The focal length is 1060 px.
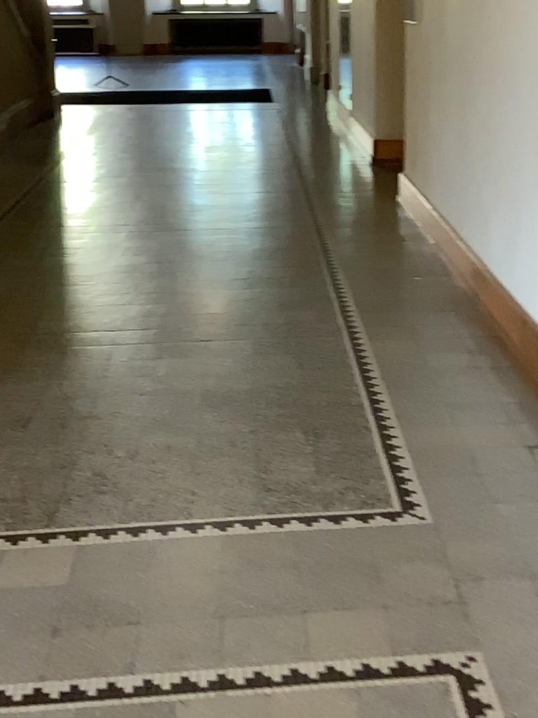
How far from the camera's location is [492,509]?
10.2 ft

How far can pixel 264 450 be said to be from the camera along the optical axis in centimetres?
354

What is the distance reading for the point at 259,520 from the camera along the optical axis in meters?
3.10

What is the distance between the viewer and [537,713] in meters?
2.27

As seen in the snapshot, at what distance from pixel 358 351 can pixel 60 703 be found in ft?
7.59

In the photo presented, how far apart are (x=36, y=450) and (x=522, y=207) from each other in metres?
2.05

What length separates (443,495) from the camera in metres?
3.20

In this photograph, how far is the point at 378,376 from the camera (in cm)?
412

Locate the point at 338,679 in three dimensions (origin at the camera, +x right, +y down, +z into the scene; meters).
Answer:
(0.16, 0.71, 2.41)

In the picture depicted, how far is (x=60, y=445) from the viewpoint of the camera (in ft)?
11.9

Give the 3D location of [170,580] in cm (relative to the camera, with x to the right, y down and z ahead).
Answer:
(-26, 57, 283)

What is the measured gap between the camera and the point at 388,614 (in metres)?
2.64

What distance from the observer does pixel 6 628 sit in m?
2.66

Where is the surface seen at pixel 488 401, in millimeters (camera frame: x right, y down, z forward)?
(804, 155, 3862)
